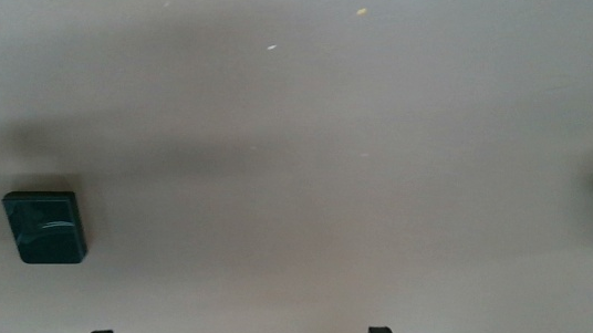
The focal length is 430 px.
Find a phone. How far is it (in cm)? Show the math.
Pixel: (45, 228)
Opposite edges: (11, 227), (82, 227)
Span in pixels = 82 − 11 = 71 px
True span ≈ 7.3 cm
Depth = focal length × true span / span in pixels = 430 × 7.3 / 71 = 44.2 cm
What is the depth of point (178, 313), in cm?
51.7
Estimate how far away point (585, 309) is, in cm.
49.5
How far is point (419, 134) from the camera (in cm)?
41.3
